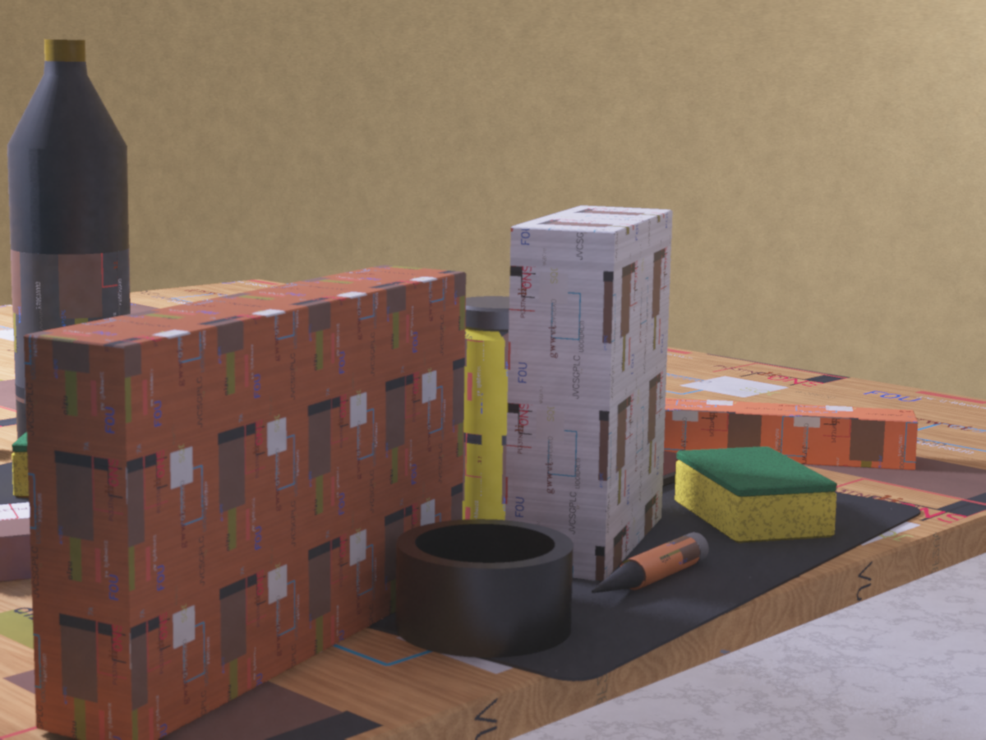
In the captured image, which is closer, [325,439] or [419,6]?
[325,439]

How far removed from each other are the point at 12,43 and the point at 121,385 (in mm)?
5783

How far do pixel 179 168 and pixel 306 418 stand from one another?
5.103 metres

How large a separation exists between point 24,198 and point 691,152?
3637 millimetres

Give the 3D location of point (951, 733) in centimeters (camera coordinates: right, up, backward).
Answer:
(71.2, -56.4, -269.4)

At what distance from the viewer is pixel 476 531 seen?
3.201 feet

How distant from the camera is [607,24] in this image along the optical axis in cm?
486.2

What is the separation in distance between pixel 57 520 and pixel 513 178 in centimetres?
438.9

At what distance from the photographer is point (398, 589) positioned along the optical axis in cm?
93.0

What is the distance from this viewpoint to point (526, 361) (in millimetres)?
1023

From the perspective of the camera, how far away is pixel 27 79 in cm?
617.2

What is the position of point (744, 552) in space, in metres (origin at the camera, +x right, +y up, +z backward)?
(0.159, -0.115, -1.099)

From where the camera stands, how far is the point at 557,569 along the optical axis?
91.1cm

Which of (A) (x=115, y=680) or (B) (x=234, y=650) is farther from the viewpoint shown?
(B) (x=234, y=650)

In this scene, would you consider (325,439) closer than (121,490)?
No

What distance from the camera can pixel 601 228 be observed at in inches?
39.63

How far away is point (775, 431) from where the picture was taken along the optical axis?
134.3 centimetres
